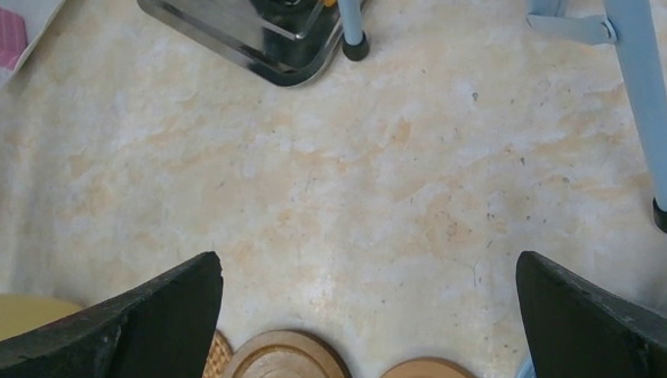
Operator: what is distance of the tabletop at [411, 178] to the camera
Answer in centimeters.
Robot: 34.4 cm
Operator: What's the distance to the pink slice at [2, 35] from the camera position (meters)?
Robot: 0.581 m
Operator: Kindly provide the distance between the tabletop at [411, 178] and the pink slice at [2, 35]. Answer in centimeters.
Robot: 50.9 cm
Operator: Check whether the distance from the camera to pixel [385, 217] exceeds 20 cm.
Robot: yes
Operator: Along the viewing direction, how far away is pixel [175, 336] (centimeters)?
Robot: 11.6 cm
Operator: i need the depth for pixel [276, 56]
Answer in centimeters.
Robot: 42.1 cm
